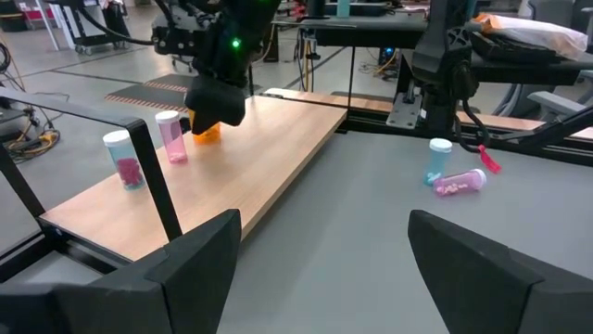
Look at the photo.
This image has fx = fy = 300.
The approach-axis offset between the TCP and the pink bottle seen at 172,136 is 25.7 centimeters.
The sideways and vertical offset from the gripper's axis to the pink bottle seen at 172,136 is 16.4 centimeters left and 3.1 centimeters down.
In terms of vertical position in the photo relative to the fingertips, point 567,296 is further down.
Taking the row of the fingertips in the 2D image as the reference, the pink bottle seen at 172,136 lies above it.
